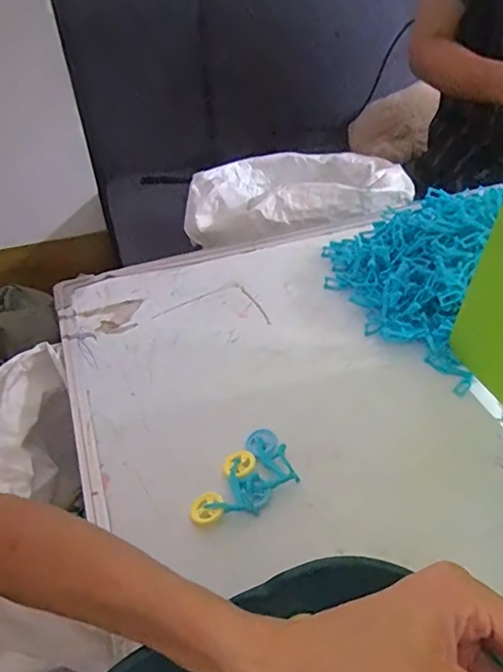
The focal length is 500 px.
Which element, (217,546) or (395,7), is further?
(395,7)

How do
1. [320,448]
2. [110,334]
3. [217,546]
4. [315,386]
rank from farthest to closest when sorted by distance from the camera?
[110,334] > [315,386] > [320,448] > [217,546]

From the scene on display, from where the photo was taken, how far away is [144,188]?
4.008 feet

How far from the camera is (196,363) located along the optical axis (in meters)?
0.532

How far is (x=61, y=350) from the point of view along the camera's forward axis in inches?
21.39

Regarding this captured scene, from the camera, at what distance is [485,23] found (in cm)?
94.2

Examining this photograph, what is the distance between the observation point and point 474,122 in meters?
1.023

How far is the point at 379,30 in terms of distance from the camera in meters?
1.533

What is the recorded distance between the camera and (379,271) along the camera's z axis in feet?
1.909

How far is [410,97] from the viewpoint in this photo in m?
1.240

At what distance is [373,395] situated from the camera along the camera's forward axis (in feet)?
1.651

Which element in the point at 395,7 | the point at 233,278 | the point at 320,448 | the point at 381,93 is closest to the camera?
the point at 320,448

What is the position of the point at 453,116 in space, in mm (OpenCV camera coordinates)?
(410, -444, 1073)

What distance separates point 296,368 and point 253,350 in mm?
52

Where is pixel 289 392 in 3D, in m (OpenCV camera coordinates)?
(0.039, 0.058, 0.511)

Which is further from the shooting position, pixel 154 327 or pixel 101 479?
pixel 154 327

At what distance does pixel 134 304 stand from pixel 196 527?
299 mm

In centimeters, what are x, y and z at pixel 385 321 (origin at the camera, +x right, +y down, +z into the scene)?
(14.7, -1.5, 55.6)

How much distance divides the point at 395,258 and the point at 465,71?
625mm

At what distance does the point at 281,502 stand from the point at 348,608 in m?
0.209

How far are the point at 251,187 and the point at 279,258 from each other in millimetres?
368

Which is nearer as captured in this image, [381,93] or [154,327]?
[154,327]

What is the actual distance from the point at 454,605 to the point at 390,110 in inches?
49.10
